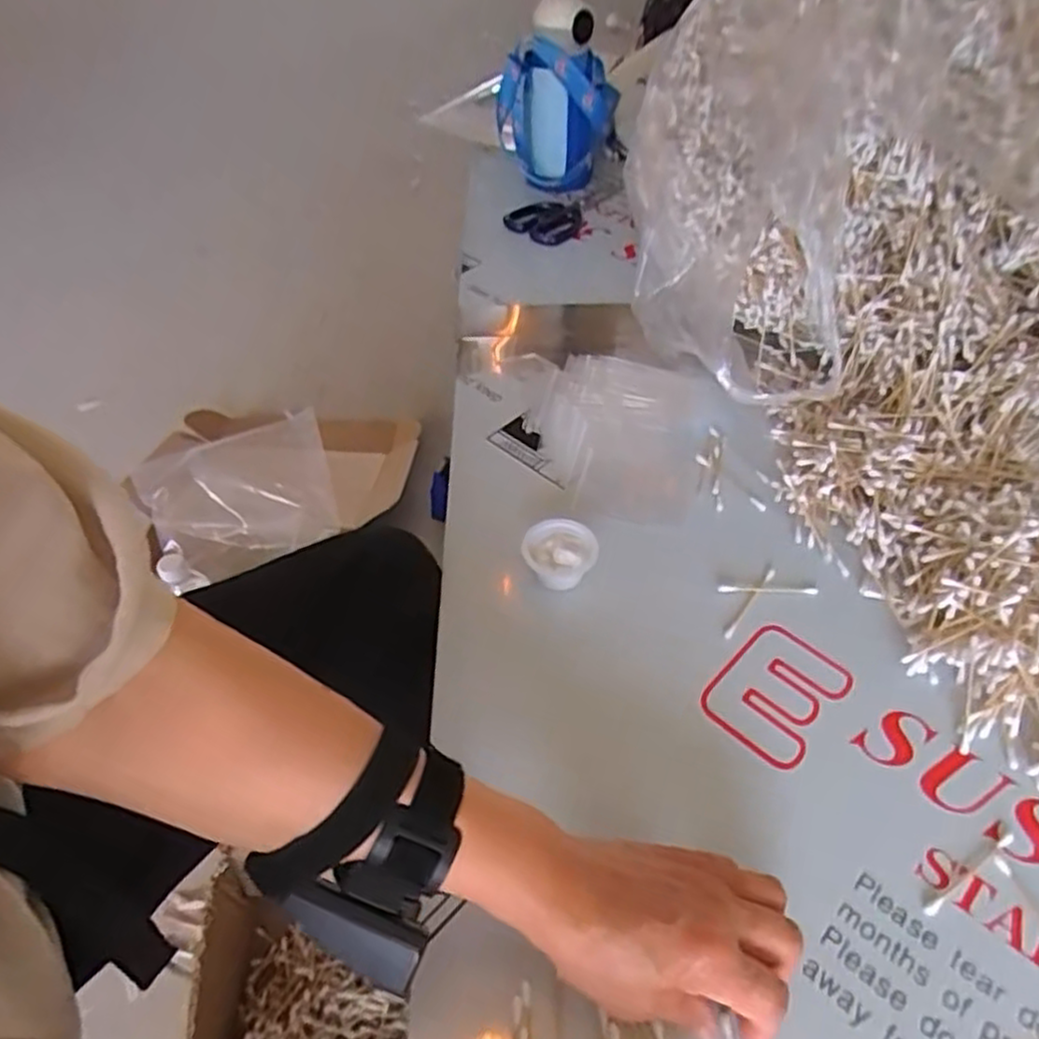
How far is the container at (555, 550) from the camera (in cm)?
53.8
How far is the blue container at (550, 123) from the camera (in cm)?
95.1
